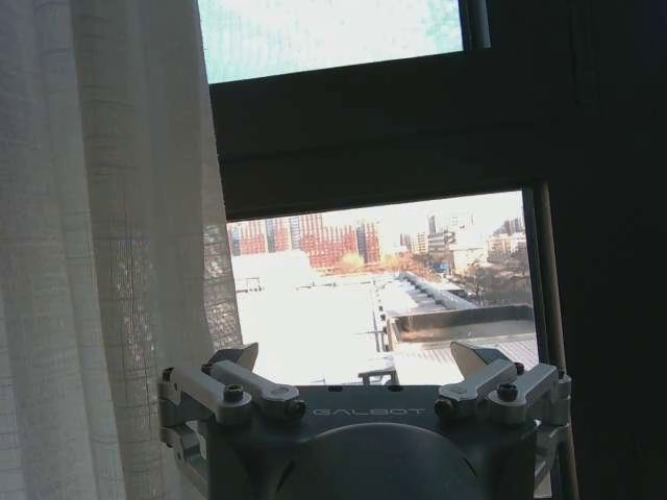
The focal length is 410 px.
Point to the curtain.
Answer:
(103, 240)

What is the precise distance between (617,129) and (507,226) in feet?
0.410

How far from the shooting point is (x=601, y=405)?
0.377 metres

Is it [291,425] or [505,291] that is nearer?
[291,425]

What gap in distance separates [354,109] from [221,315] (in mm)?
217

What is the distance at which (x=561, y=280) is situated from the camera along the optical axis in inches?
14.84

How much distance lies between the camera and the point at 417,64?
374 mm

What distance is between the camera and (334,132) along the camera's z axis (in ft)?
1.248

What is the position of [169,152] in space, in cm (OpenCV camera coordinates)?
(-12.7, -7.9, 31.6)

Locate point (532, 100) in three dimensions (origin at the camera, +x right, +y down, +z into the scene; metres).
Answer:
(0.178, -0.140, 0.372)

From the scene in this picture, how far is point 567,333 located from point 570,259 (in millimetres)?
68

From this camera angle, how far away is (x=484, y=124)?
37.6cm

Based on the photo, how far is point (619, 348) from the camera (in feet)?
1.225

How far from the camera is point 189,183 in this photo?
312 millimetres

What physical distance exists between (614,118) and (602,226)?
3.82 inches

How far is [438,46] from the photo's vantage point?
0.410 m

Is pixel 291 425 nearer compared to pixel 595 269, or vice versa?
pixel 291 425
